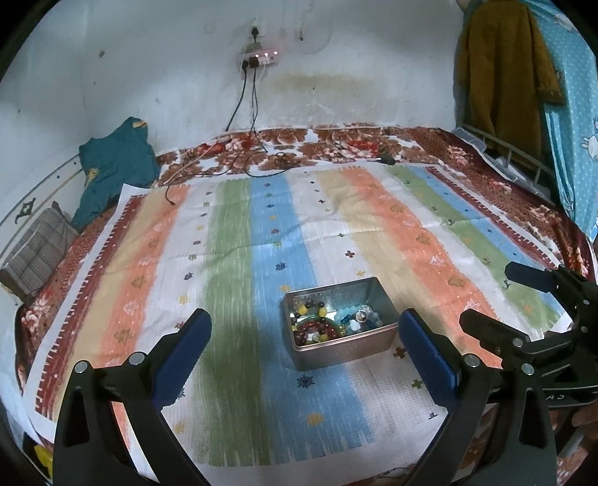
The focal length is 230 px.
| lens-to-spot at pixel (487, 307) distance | 32.2 centimetres |
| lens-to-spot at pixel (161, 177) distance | 81.9 centimetres |
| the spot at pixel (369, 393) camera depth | 24.1 centimetres |
